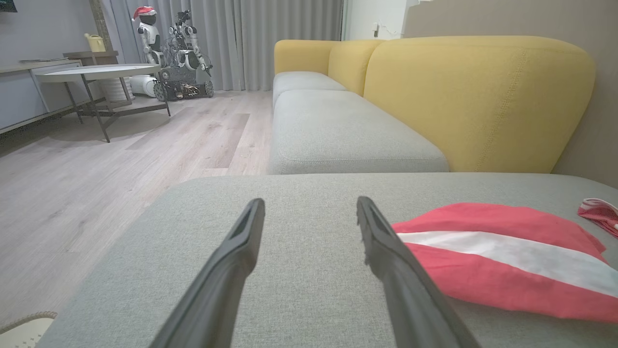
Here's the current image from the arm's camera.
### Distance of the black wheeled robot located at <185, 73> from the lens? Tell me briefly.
Depth: 290.3 centimetres.

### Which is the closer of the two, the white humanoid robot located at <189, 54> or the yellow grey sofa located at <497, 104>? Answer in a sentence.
The closer one is the yellow grey sofa.

